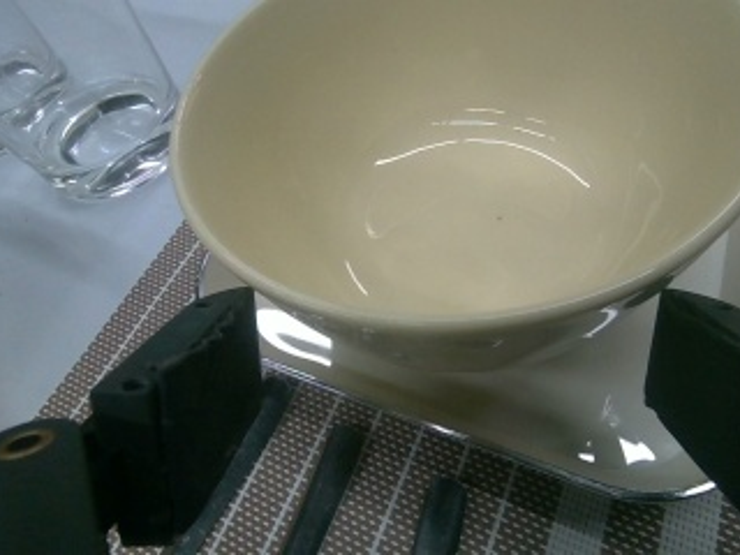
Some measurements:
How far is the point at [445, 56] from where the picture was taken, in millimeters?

153 millimeters

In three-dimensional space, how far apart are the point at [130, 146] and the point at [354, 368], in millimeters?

131 millimeters

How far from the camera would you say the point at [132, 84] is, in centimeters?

21.1 centimeters

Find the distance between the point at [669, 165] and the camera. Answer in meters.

0.115 meters

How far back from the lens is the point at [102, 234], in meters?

0.200 meters

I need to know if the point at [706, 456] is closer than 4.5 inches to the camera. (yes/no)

yes

